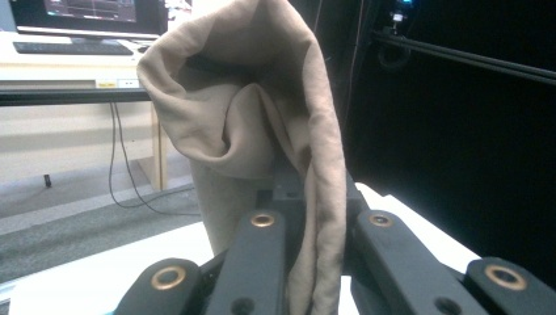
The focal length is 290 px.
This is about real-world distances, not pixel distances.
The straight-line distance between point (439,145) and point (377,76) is 0.5 m.
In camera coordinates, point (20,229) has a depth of 1.3 m.
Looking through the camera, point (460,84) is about 1.2 m away.
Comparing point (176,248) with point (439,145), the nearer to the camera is point (176,248).
